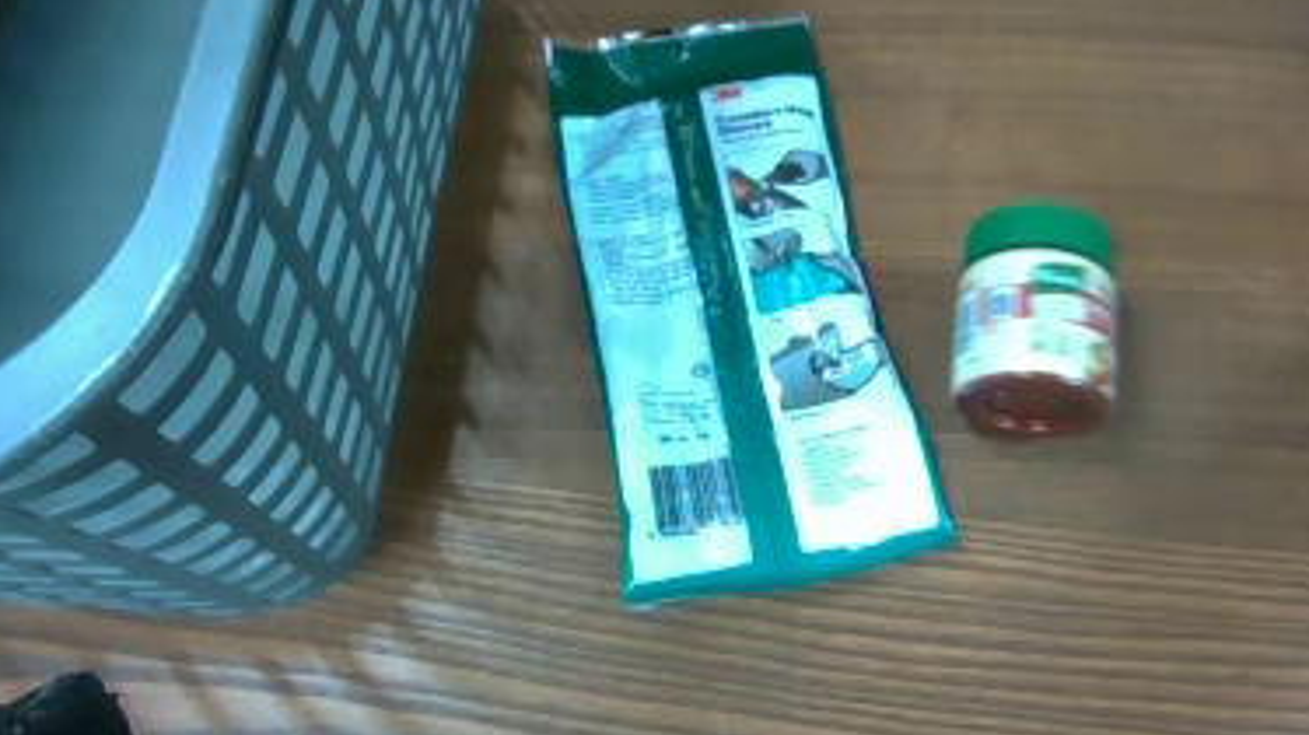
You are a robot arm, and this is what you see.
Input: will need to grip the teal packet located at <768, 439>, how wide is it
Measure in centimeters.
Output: 12.3 cm
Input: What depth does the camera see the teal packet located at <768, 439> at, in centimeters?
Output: 48.4 cm
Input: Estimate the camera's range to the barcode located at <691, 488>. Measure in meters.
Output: 0.472 m
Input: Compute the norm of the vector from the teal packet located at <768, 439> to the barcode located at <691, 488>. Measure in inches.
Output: 1.5 in
